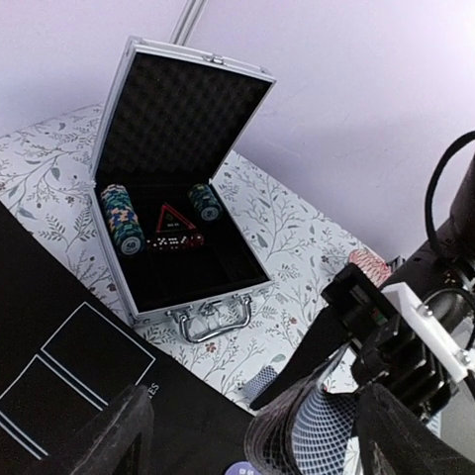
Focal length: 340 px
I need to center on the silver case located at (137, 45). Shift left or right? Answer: Left.
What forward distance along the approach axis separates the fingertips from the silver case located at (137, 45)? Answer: 0.287 meters.
